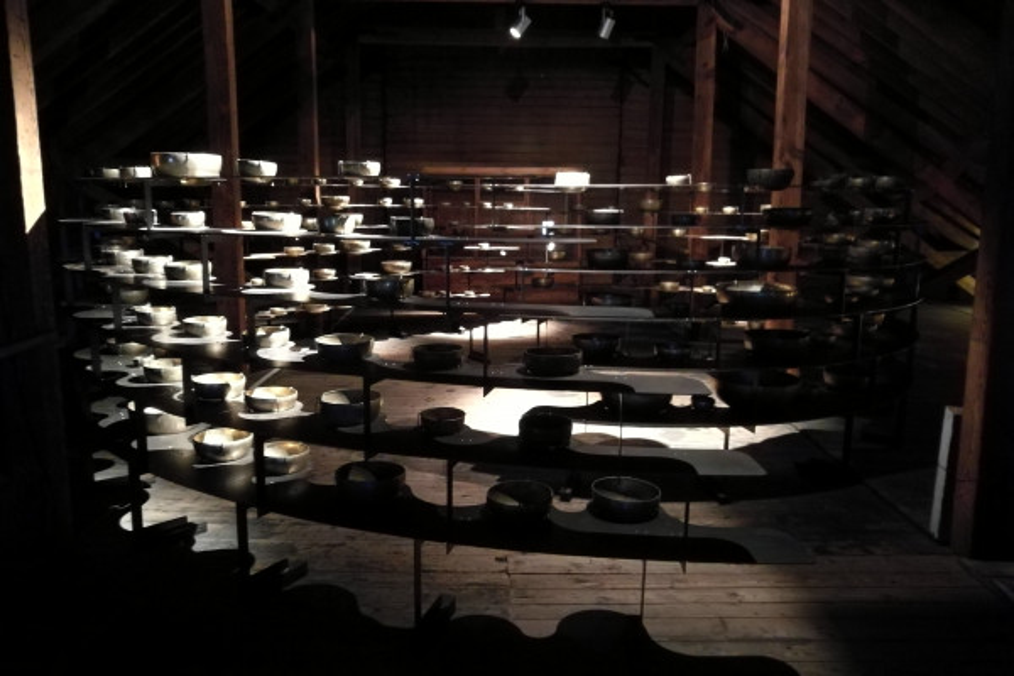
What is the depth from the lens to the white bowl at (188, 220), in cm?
404.7
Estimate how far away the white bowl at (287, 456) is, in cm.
353.5
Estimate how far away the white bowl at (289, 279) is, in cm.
371.3
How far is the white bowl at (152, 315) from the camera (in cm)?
414.1
